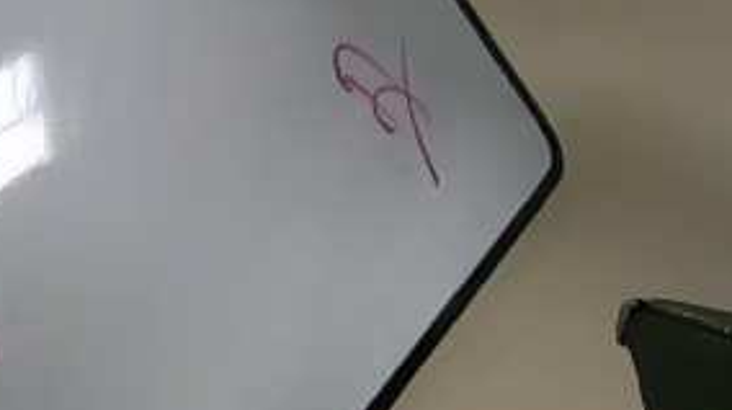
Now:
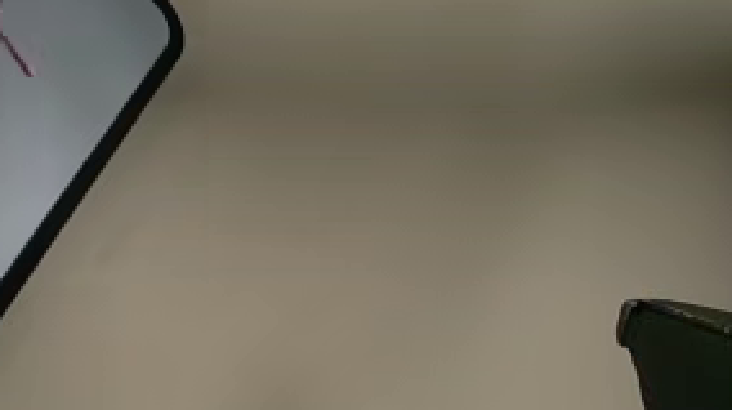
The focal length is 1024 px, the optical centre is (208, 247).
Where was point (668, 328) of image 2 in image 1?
on the gripper
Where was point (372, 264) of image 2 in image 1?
out of view
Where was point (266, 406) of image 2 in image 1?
out of view
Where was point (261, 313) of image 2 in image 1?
out of view
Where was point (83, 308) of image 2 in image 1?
out of view
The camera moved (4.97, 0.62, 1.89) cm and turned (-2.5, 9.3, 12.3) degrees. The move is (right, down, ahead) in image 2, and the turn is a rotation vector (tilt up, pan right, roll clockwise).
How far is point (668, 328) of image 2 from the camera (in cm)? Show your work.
In image 1: it moves with the camera, so can't triangulate
Depth by eye ≈ 9.6 cm
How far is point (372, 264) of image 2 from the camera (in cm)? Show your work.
In image 1: out of view, so can't triangulate
Depth by eye ≈ 22.6 cm
